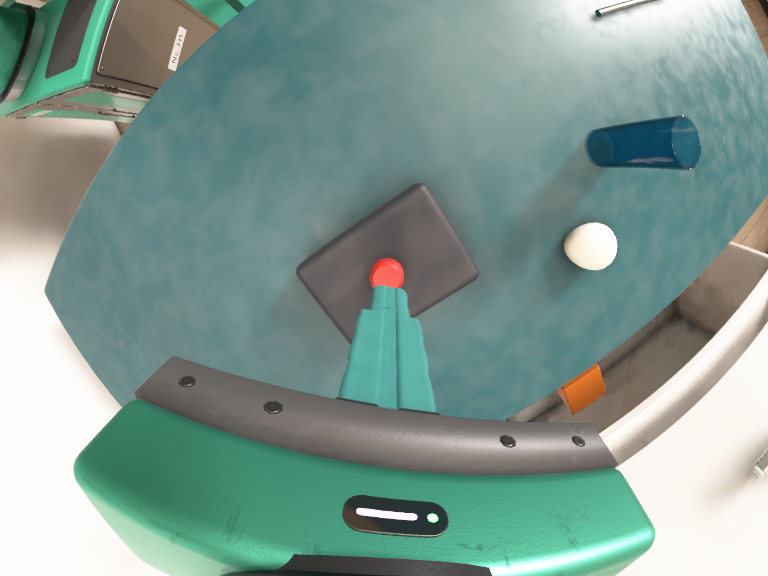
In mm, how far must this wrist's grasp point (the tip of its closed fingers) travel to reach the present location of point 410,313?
77

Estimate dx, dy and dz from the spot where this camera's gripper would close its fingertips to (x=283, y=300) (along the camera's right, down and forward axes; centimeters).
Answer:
(-11.2, 0.3, 12.6)

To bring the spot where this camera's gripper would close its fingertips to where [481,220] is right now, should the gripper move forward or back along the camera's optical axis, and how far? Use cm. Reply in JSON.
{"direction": "forward", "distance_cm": 9.3}

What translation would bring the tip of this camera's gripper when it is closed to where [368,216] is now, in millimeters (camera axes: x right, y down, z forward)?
(-15, -70, 51)

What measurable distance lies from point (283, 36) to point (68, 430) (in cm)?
78.8

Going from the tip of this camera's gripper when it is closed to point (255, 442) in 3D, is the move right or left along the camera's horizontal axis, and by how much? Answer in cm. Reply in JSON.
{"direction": "left", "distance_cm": 2.9}

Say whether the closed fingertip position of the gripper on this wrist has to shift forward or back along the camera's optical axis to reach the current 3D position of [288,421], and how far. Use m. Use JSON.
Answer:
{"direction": "back", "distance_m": 0.143}

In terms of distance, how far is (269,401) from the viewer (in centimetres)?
6.9

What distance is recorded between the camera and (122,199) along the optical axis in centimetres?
29.7

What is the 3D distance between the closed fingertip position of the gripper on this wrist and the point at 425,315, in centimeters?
13.6

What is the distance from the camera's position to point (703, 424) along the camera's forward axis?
221 millimetres

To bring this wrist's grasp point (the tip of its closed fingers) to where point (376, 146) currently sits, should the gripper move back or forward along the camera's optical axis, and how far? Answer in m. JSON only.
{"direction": "forward", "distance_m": 0.073}

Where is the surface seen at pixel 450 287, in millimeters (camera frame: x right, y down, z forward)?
(58, 0, 272)

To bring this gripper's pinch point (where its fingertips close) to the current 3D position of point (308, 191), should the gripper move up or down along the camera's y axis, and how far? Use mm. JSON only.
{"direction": "up", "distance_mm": 106}

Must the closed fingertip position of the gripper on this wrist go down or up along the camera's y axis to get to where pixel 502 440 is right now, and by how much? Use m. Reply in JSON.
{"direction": "down", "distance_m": 0.028}

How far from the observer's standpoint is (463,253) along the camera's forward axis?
0.862ft

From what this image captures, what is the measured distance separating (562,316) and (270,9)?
0.481m

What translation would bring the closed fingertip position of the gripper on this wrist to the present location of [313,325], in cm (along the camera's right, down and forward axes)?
(-8.0, 3.1, 13.5)

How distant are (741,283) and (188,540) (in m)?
0.854

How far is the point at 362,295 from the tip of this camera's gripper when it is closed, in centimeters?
7.2
